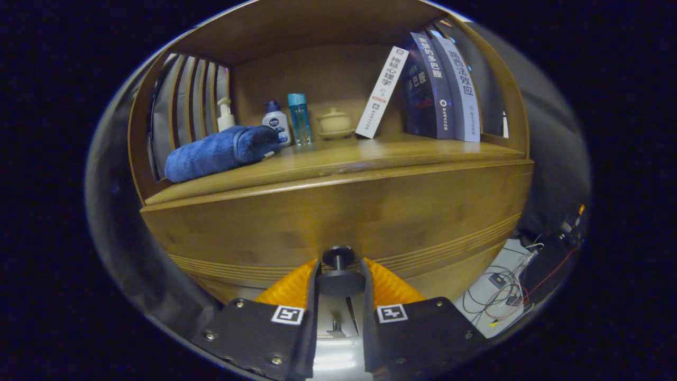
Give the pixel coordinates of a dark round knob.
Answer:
(339, 258)

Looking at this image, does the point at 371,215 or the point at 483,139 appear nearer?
the point at 371,215

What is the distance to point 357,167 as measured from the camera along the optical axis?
118 mm

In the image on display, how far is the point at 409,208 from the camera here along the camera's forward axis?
0.407 feet

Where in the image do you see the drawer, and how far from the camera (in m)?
(338, 221), 0.124 m

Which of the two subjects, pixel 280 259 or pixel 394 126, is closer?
pixel 280 259

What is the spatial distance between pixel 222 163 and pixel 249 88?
375mm

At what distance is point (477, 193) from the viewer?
0.126 meters

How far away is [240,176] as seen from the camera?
0.127m

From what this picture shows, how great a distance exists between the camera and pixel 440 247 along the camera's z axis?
0.470ft

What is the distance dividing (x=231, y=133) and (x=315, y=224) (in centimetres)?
17.1

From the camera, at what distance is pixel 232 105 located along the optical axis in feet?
1.174

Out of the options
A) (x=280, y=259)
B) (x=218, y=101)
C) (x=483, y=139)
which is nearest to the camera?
(x=280, y=259)

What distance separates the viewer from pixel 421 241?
0.138 m

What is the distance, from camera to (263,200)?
113 mm

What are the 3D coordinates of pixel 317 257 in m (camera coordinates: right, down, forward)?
(-0.021, 0.058, 0.136)

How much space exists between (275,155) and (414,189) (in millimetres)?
199

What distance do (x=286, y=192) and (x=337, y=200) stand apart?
3.5 centimetres

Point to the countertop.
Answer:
(370,158)

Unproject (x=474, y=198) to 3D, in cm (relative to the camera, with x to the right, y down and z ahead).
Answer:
(12.2, 0.1, 12.7)
